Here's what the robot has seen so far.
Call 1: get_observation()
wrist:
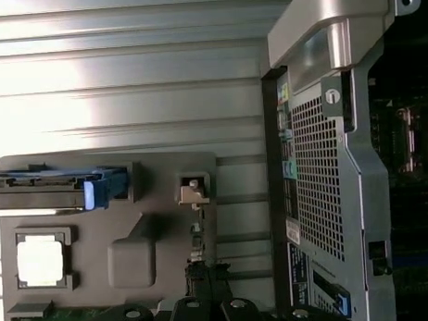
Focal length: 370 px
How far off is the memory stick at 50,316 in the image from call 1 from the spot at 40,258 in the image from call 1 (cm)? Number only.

5.6

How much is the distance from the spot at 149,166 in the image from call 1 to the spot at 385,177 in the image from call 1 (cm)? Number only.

22.1

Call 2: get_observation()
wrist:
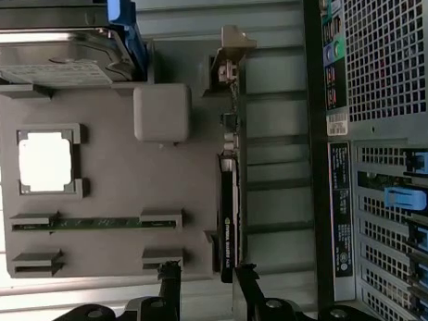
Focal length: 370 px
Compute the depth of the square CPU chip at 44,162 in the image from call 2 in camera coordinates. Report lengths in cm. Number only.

29.7

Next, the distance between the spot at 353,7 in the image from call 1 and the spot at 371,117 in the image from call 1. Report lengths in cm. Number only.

17.8

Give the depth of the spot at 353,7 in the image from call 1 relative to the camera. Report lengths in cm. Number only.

21.1

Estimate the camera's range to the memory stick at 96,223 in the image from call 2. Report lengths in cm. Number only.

30.3

